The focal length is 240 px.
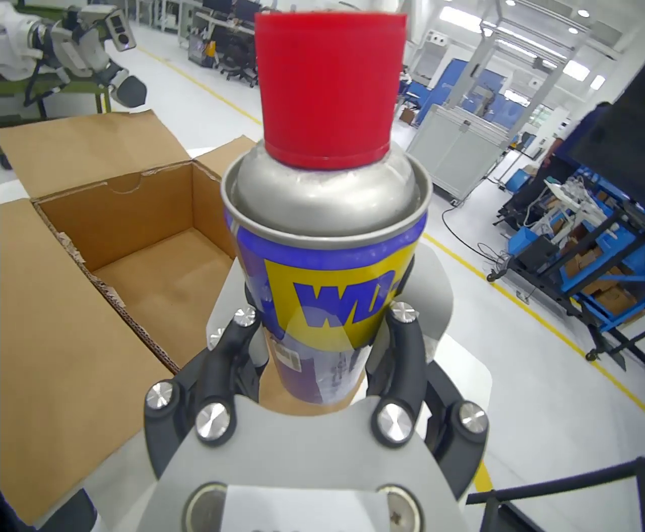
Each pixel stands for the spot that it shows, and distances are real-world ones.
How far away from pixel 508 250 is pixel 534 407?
1.830 metres

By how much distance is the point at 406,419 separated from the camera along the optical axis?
0.056 meters

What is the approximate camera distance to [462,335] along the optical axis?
1.528 m

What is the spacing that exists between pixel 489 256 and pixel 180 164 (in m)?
2.863

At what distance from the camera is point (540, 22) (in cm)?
244.8

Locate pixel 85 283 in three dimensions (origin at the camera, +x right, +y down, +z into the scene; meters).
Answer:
(-0.220, 0.025, 0.218)

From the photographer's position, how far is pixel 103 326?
20.0 centimetres

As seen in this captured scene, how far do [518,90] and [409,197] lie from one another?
4807 millimetres

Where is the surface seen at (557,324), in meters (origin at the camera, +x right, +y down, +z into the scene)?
(2.154, 0.601, 1.973)

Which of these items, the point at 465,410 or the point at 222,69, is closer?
the point at 465,410

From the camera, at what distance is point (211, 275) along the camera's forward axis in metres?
0.448

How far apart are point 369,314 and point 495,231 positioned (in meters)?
3.660

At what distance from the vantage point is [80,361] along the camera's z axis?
175 millimetres

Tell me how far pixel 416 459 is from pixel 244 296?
7.6 centimetres

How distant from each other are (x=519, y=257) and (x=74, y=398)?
2.769m

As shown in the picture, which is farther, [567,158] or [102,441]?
[567,158]

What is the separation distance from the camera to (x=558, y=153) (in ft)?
8.629

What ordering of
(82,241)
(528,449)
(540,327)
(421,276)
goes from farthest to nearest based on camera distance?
1. (540,327)
2. (528,449)
3. (82,241)
4. (421,276)

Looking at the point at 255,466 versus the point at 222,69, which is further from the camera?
the point at 222,69

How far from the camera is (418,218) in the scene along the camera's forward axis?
0.063m

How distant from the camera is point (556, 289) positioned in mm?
2022

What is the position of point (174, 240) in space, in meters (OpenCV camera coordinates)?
(-0.281, -0.033, 0.471)

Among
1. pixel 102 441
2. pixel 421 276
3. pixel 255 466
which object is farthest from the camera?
pixel 102 441
